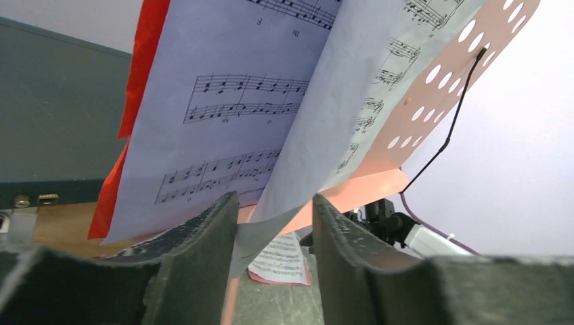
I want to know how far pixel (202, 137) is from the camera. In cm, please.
14.1 cm
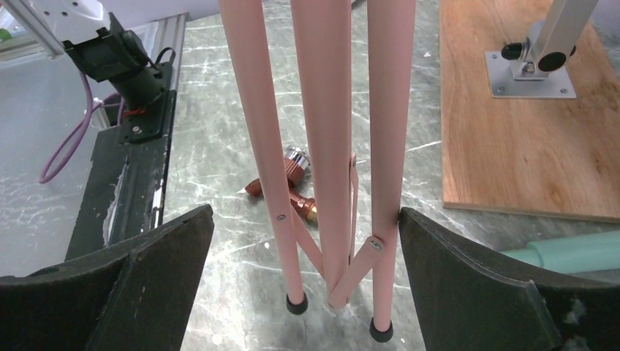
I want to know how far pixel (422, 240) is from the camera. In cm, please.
11.5 cm
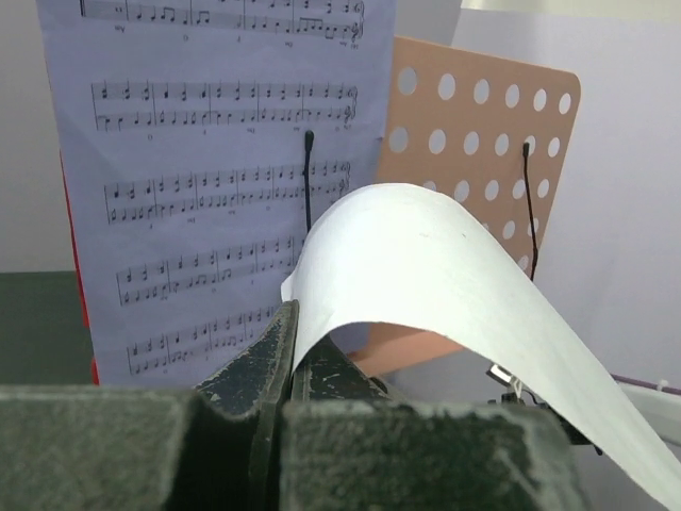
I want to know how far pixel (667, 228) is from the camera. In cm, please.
75.0 cm
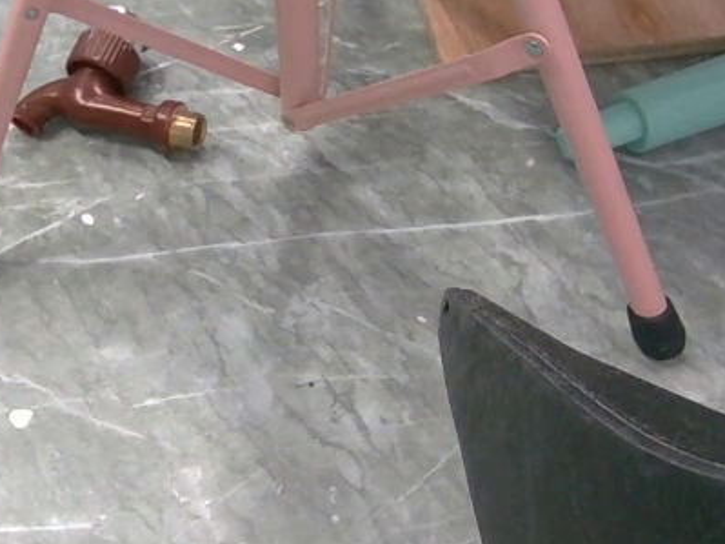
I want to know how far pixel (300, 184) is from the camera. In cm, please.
40.2 cm
